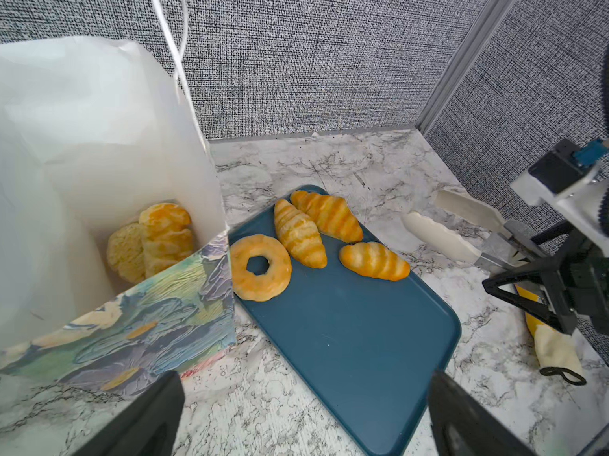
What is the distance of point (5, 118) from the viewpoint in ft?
0.706

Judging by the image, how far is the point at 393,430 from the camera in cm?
34.9

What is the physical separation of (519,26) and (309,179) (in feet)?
1.821

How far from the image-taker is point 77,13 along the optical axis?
15.10 inches

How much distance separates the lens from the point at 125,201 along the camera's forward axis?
34.0 cm

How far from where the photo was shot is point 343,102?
67.5cm

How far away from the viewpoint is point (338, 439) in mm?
333

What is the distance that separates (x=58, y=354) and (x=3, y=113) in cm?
20.7

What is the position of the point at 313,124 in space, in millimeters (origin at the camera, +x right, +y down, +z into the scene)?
(24, -247, 685)

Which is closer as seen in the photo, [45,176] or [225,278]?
[225,278]

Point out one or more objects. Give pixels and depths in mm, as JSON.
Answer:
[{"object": "bag", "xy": [159, 320], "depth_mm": 170}]

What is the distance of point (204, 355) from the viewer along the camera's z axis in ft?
0.967

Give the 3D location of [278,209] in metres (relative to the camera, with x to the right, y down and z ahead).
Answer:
(-0.046, -0.029, 0.470)

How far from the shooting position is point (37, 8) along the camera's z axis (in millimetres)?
365

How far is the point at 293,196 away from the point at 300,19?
0.308 metres

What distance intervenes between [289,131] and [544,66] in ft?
1.820

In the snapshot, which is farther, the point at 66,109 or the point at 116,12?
the point at 116,12

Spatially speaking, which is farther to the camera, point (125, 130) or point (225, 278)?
point (125, 130)
